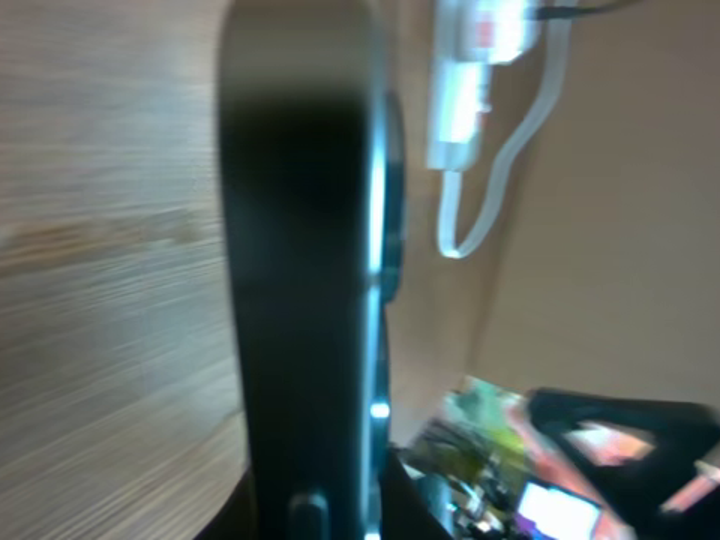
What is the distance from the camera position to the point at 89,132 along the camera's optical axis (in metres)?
0.164

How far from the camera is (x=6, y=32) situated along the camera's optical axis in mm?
134

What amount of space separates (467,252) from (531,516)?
219.6cm

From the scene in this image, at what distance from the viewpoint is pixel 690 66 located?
70.5cm

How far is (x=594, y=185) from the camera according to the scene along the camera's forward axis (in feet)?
2.579

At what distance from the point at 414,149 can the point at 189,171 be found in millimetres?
243

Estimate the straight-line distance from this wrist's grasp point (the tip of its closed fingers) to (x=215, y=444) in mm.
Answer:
220

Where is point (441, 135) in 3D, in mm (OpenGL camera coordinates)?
(71, 118, -433)

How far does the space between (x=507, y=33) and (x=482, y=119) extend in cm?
18.6

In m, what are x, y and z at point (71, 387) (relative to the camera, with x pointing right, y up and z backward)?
(-0.116, -0.047, -0.187)

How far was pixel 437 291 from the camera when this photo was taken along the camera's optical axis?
1.966 feet

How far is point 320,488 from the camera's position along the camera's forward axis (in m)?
0.059

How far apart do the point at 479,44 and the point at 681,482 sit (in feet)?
0.992

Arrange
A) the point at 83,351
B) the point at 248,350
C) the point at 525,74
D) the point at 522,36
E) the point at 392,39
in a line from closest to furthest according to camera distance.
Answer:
the point at 248,350
the point at 83,351
the point at 392,39
the point at 522,36
the point at 525,74

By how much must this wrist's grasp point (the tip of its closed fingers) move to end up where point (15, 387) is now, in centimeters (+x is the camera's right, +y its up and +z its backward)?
(-11.7, -0.8, -7.2)

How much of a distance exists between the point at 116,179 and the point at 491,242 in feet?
2.169

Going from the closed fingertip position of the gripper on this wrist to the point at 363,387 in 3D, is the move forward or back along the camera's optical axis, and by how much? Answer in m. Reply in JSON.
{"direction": "back", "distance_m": 0.041}

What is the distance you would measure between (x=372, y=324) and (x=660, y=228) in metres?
0.850

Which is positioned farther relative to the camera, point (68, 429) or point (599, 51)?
point (599, 51)

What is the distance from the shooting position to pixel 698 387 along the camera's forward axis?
807 mm

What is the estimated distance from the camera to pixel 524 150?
0.779 metres

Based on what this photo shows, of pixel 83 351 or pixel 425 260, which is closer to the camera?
pixel 83 351

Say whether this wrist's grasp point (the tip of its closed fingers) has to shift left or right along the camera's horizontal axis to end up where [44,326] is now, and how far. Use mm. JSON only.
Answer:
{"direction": "left", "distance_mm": 108}

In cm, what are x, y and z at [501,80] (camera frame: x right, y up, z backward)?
(16.2, 21.8, -56.7)

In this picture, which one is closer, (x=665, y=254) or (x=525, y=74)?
(x=525, y=74)

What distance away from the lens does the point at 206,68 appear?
200mm

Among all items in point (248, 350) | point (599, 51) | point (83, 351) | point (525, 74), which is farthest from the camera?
point (599, 51)
